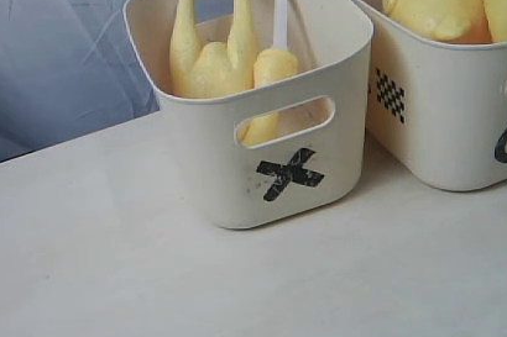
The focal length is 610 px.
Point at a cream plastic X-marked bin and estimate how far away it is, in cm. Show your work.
Location: (240, 185)
Opposite edges: (162, 109), (365, 109)
Apparent span = 365 - 162 = 203 px
True span ~ 16.2 cm
Depth = focal length * true span / apparent span = 610 * 16.2 / 203 = 48.7 cm
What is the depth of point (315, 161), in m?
0.50
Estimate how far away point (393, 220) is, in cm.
52.2
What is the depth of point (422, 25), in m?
0.52
